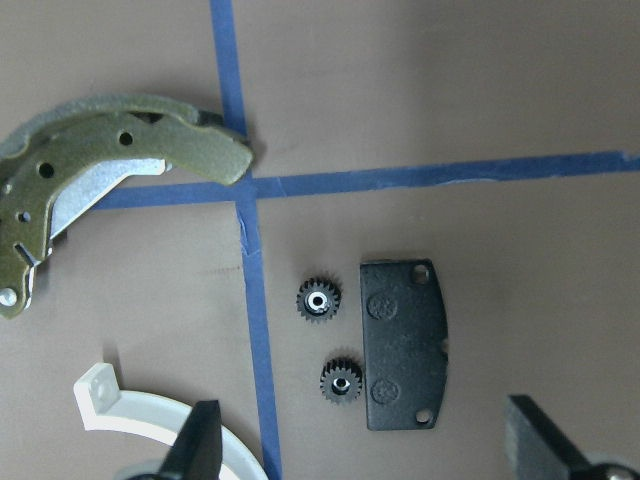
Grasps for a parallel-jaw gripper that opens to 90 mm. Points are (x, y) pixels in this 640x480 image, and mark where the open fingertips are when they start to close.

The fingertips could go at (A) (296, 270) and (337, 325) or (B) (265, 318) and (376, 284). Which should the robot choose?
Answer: A

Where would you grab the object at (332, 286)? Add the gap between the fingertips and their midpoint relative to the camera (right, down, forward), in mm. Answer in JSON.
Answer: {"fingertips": [[313, 342], [321, 250]], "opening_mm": 49, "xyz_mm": [-2, 28, 232]}

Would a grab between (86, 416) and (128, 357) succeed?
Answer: Yes

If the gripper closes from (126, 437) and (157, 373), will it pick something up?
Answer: Yes

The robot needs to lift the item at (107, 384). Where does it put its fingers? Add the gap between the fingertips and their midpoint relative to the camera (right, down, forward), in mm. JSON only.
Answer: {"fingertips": [[116, 432], [147, 374]], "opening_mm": 41, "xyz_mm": [-102, 87, 249]}

